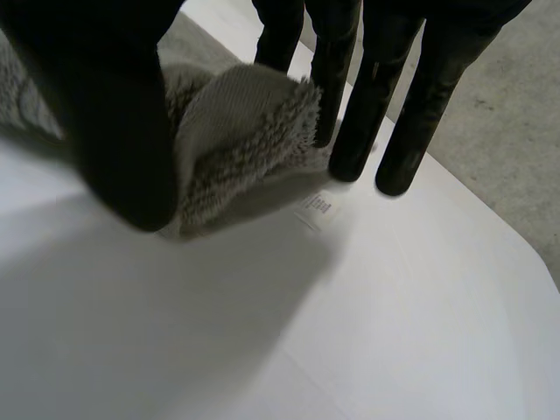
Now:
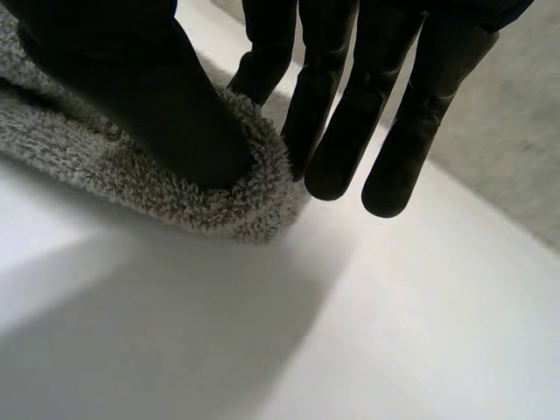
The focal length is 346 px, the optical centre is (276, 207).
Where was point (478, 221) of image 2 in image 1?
[421, 176]
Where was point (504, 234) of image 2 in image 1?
[447, 191]
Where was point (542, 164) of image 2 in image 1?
[491, 121]
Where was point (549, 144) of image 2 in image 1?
[500, 101]
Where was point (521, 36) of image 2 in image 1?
out of view
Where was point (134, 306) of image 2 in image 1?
out of view
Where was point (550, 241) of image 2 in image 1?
[493, 202]
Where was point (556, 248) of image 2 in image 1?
[498, 210]
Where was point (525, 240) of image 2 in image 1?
[468, 199]
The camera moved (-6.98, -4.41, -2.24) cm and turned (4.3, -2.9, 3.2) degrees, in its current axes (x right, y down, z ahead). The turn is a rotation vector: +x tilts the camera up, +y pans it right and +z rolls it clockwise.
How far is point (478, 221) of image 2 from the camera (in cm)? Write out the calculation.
In image 1: (421, 176)
Lens distortion: small
Corrected for the turn = (421, 176) rotated by (-4.3, 2.9, -3.2) degrees = (440, 193)
Disparity in x = 440 - 478 = -38 px
Pixels from centre = 440 - 276 = 164 px
Depth = (focal length × move right - pixels from centre × move ahead) / disparity = (346 × (-6.98) - 164 × (-2.24)) / (-38) = (-2415.08 - (-367.36)) / (-38) = -2047.72 / (-38) = 53.9 cm
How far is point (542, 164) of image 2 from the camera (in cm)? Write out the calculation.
In image 1: (491, 121)
Lens distortion: small
Corrected for the turn = (491, 121) rotated by (-4.3, 2.9, -3.2) degrees = (507, 133)
Disparity in x = 507 - 542 = -35 px
Pixels from centre = 507 - 276 = 231 px
Depth = (focal length × move right - pixels from centre × move ahead) / disparity = (346 × (-6.98) - 231 × (-2.24)) / (-35) = (-2415.08 - (-517.44)) / (-35) = -1897.64 / (-35) = 54.2 cm
